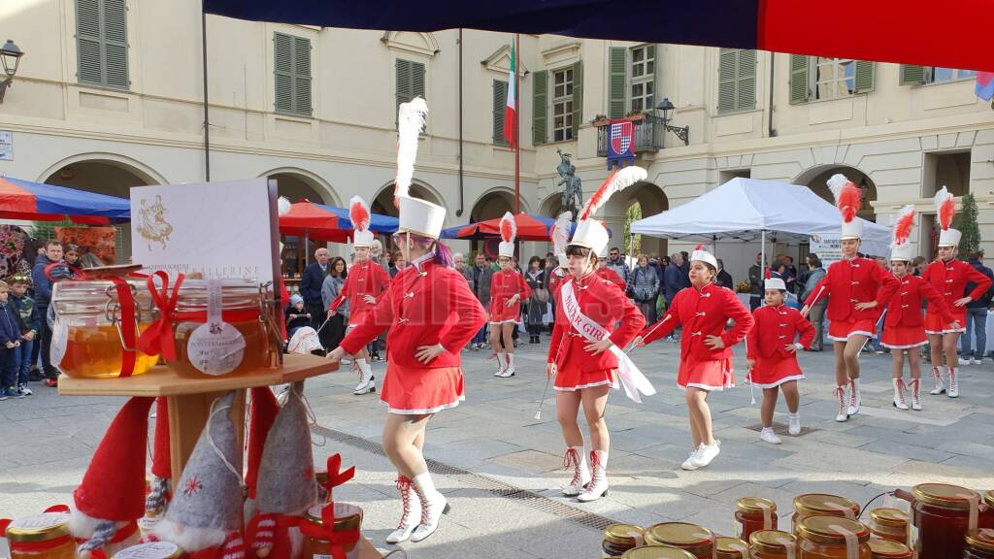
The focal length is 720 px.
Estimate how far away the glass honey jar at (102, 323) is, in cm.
197.3
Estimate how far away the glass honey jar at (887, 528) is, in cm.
193.2
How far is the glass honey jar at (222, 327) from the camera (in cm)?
194.8
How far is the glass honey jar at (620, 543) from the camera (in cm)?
183.3
